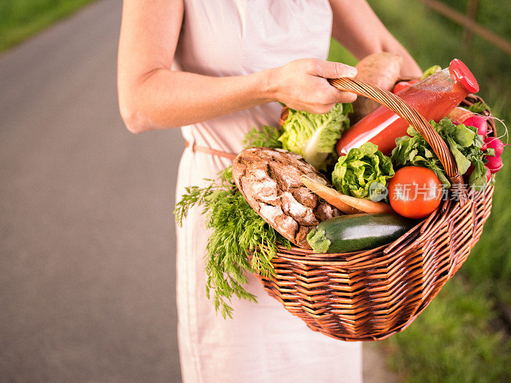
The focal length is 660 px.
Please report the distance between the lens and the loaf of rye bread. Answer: 924 millimetres
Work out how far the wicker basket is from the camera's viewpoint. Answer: 845 millimetres
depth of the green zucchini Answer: 874 millimetres
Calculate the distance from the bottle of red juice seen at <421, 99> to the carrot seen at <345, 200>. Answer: 204 millimetres
